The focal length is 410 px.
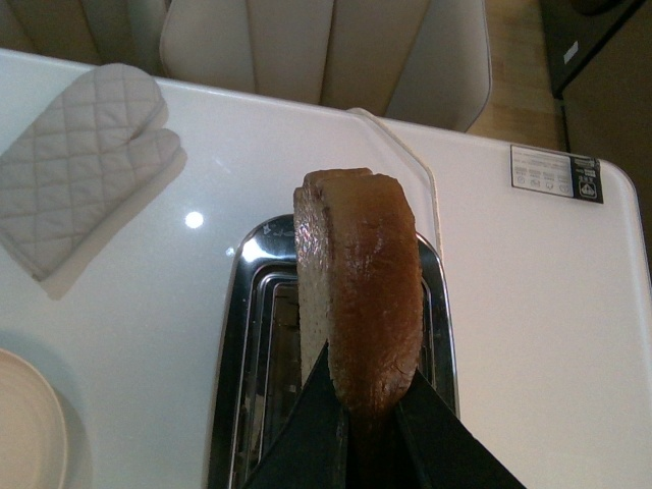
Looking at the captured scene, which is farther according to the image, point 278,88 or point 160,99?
point 278,88

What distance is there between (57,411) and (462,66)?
25.59 inches

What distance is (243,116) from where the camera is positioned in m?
0.560

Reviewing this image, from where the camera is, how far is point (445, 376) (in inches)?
10.32

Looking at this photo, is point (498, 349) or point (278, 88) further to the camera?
point (278, 88)

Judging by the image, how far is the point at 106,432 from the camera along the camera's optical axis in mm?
396

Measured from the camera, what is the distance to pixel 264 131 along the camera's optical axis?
553 mm

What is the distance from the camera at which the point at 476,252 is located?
0.517m

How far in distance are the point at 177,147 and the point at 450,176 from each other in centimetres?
36.0

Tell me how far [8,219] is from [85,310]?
12.4cm

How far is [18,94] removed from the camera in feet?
1.745

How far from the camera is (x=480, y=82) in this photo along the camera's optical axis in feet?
1.958

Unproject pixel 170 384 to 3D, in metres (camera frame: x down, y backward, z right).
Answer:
(0.141, -0.421, -0.162)

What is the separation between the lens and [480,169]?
0.563 m

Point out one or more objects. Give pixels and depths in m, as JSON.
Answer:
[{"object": "bread", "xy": [357, 285], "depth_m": 0.072}, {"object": "toaster", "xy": [260, 336], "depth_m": 0.263}]

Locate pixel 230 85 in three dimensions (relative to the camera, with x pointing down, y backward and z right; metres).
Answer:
(-0.266, -0.656, -0.155)

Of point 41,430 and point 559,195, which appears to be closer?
point 41,430

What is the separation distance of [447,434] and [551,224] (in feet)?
1.844
